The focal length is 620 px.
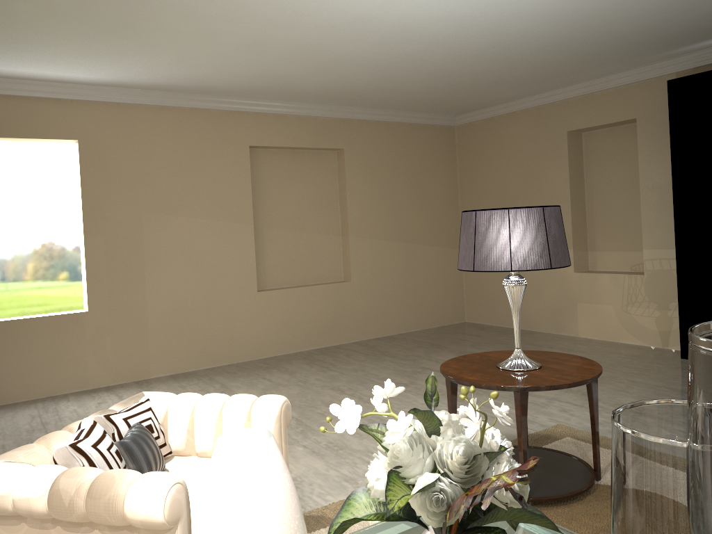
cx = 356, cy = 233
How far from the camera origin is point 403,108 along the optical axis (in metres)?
6.46

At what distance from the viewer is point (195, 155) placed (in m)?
5.32

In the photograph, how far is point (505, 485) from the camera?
1.07m

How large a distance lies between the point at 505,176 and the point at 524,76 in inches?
54.7

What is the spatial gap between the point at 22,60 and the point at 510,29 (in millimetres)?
3209

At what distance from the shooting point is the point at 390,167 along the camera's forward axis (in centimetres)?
650

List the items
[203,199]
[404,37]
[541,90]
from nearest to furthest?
[404,37]
[203,199]
[541,90]

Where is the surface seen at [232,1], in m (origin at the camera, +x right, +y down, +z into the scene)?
(-0.65, -1.23, 3.25)

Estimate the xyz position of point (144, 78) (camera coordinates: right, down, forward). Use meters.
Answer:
(-1.61, -1.19, 4.70)

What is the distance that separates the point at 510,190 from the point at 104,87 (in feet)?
13.1

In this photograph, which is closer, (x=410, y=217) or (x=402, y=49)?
(x=402, y=49)

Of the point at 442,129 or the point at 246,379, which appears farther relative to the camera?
the point at 442,129

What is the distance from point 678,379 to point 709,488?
3.97m

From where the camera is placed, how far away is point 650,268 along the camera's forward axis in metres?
5.19

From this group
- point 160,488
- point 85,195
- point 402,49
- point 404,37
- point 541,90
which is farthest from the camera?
point 541,90

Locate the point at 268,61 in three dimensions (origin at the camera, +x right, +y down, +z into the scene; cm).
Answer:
(-63, -124, 442)

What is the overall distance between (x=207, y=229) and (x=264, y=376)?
1383 mm

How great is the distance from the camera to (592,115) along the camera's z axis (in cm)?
558

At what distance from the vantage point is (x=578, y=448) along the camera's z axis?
298 cm

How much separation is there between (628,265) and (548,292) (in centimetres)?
80

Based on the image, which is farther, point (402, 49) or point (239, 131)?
point (239, 131)

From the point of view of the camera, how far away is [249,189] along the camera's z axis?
559cm

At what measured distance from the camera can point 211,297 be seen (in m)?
5.37
